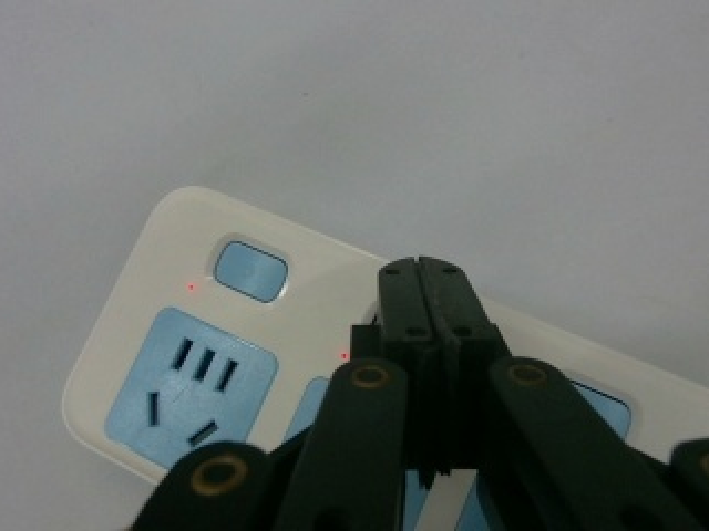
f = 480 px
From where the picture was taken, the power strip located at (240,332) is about 0.118 meters away.
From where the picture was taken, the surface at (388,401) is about 0.065 meters away.
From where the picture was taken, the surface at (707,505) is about 0.050 meters away.
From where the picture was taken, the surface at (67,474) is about 0.149 meters away.
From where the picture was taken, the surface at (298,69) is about 0.165 meters away.
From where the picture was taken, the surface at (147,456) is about 0.116 meters away.
